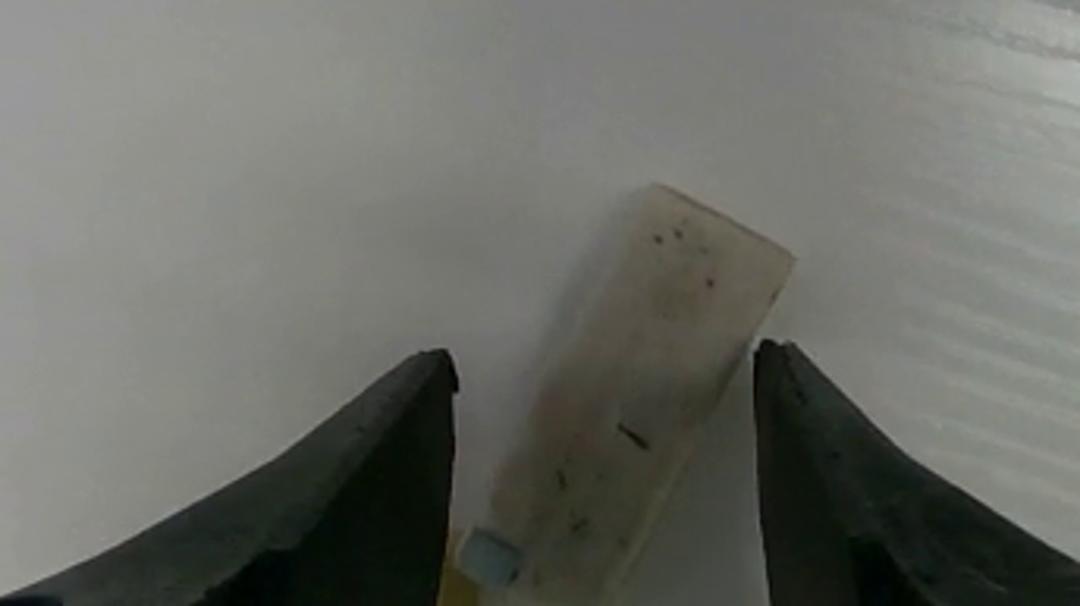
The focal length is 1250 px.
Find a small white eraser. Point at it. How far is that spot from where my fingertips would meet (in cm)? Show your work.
Where the fingertips would meet: at (603, 380), depth ≈ 14.9 cm
Small white eraser: at (645, 368), depth ≈ 15.5 cm
Forward = object depth - fingertip depth = 15.5 - 14.9 = 0.6 cm
Right of the fingertips ≈ 0.5 cm
Down from the fingertips ≈ -0.1 cm
Total distance = √(forward² + right² + down²) = √(0.6² + 0.5² + (-0.1)²) = 0.8 cm
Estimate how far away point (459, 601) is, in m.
0.119
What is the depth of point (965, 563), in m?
0.085
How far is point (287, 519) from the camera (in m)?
0.095
